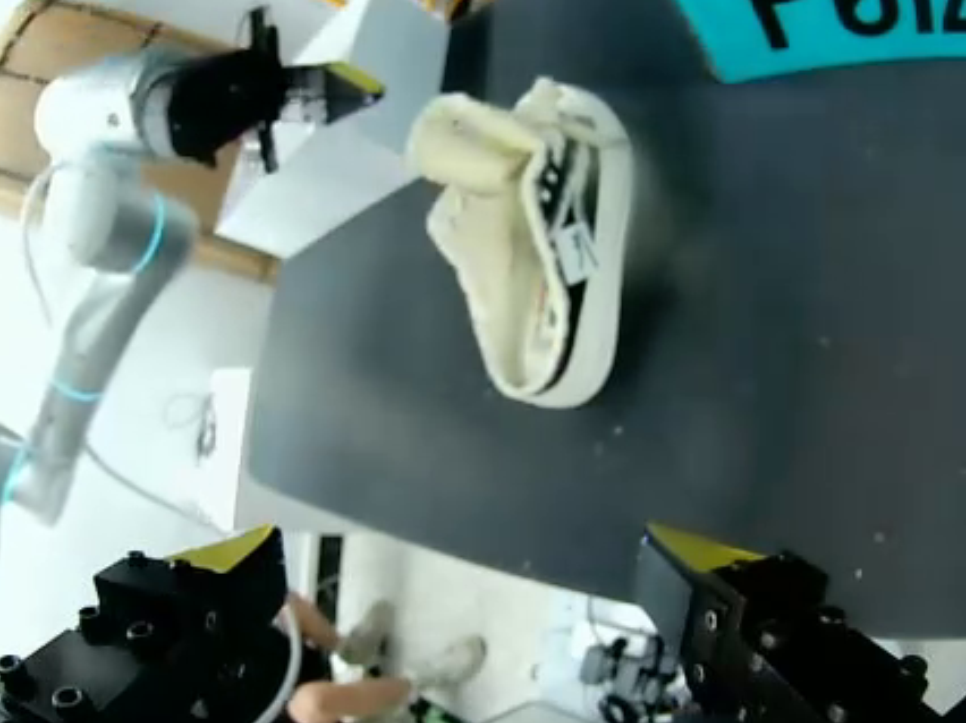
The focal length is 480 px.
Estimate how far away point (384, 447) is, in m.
0.472
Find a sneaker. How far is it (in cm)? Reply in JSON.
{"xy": [363, 640], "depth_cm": 147.9}
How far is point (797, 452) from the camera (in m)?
0.213
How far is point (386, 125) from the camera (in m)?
0.484
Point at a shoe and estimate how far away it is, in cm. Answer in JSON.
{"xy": [531, 214], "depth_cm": 27.0}
